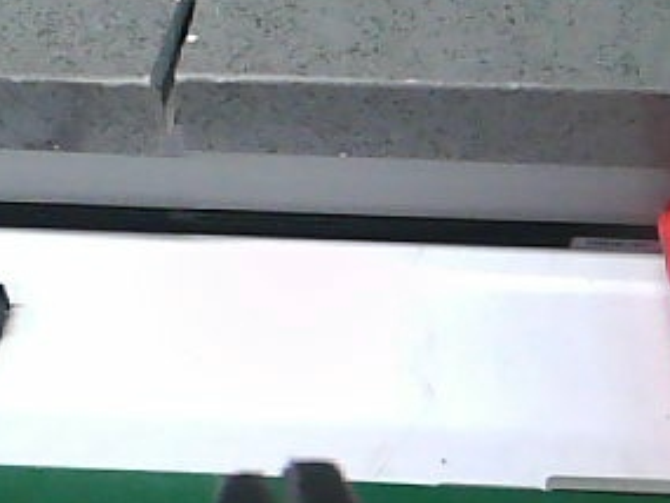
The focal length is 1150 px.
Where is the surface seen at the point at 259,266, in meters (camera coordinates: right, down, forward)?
(-0.034, 0.007, 0.522)

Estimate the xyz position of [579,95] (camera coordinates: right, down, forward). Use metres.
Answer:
(0.095, -0.061, 0.456)

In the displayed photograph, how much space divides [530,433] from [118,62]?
223 mm

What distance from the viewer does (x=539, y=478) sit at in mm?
441

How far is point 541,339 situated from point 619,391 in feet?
0.125

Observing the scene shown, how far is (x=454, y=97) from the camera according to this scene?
0.461 metres

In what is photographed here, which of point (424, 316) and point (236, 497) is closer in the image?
point (236, 497)

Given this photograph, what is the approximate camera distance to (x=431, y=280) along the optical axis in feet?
1.686

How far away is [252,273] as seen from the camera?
0.519 metres

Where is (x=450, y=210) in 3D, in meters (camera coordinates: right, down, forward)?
(0.052, -0.019, 0.527)

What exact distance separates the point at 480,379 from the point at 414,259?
72 millimetres

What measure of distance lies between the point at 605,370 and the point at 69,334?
0.225 m

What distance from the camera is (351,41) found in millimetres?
481

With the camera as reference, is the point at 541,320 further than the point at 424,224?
No

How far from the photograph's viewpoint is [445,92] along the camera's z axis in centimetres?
46.0

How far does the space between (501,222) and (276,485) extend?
1.421 ft

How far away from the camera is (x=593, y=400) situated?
46.7 cm

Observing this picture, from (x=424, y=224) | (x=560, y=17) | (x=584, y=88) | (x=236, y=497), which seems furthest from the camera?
(x=424, y=224)

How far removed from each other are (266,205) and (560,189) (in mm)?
131

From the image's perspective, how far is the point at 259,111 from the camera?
472 mm

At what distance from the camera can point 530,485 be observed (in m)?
0.440

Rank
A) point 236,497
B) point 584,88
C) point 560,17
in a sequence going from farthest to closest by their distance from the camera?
point 560,17 → point 584,88 → point 236,497
